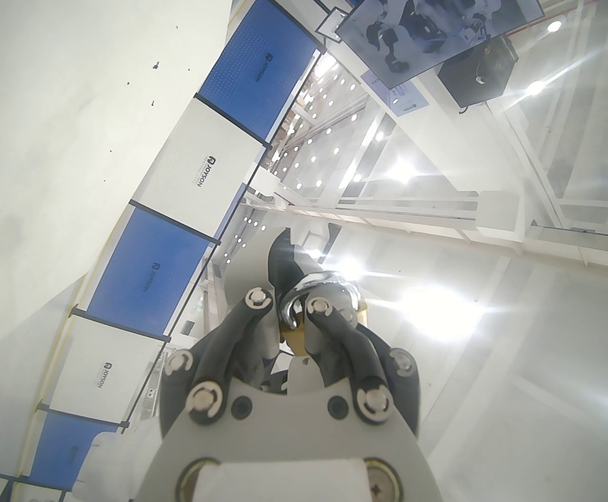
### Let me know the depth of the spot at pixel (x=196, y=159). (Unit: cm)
275.8 cm.

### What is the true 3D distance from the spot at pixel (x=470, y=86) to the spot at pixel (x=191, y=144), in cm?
351.8 cm.

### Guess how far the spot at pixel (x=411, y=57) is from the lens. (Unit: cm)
193.2 cm.

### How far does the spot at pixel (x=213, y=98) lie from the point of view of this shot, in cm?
268.2 cm.

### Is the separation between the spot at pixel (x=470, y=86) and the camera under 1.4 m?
Nope.

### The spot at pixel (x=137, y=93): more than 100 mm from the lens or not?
Yep.

